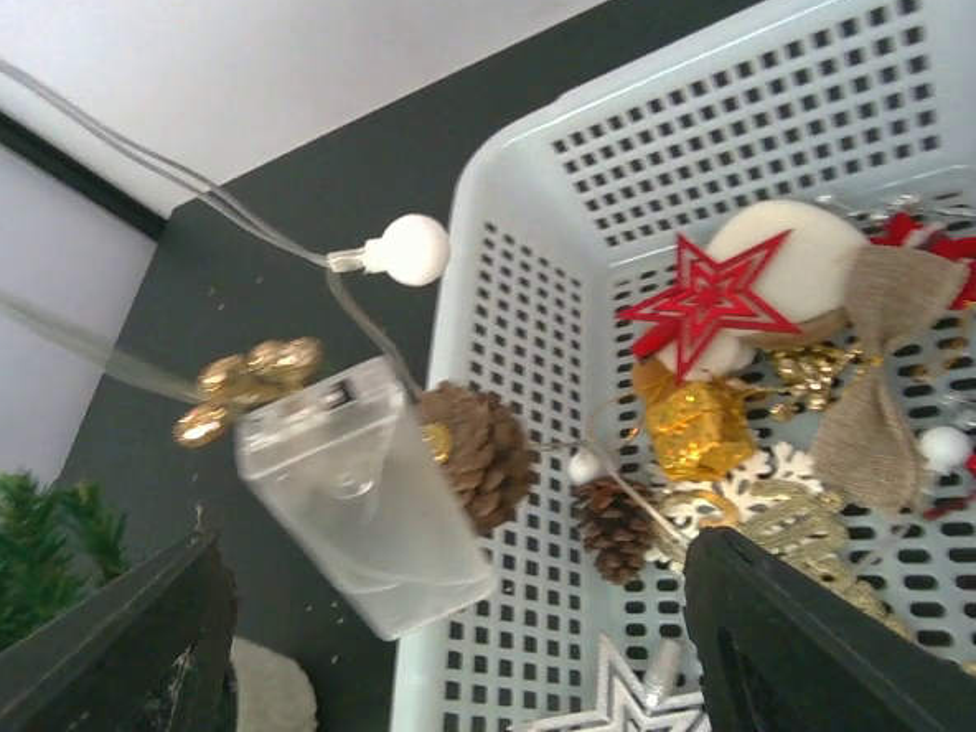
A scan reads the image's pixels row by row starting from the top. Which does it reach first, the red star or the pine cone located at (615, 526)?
The red star.
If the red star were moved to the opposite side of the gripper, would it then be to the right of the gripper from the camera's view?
No.
